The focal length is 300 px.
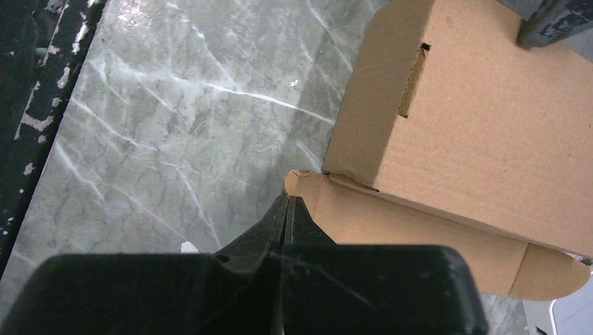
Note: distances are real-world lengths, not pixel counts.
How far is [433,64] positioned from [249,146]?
0.306 ft

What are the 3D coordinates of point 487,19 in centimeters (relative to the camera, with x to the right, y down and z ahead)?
(7.7, -6.1, 12.5)

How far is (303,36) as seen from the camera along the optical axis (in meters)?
0.155

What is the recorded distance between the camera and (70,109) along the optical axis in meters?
0.132

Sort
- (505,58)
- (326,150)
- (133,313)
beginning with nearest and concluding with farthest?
(133,313) < (505,58) < (326,150)

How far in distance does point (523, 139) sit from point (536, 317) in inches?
7.04

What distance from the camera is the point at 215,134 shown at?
0.497ft

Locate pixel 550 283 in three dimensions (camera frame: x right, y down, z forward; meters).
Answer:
(0.176, 0.083, 0.212)

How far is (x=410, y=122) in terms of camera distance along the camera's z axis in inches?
4.77

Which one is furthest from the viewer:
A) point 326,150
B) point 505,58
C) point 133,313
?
point 326,150

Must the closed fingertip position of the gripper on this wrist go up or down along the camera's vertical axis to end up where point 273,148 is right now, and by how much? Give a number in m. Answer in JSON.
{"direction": "up", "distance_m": 0.028}

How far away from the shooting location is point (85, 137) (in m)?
0.136

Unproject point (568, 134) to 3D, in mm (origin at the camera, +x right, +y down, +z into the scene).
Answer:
(131, -16, 148)

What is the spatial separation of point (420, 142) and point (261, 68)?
8.4 cm

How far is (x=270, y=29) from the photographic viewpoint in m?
0.150

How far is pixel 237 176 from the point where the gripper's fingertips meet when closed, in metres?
0.032

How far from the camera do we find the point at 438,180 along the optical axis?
130 mm

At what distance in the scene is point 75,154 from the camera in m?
0.136

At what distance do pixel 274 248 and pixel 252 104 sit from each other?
0.298 ft

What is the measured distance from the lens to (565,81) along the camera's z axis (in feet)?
0.466

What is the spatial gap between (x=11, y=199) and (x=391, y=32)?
185mm

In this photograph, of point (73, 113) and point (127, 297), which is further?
point (73, 113)

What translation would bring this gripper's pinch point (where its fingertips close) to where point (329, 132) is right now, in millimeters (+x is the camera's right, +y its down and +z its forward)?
(21, -37, 19)

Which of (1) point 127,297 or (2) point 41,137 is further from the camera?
(2) point 41,137

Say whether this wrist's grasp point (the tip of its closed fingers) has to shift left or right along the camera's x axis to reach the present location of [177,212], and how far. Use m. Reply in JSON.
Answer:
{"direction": "left", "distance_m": 0.057}

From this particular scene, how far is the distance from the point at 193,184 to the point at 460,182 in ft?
0.414

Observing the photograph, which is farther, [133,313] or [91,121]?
[91,121]
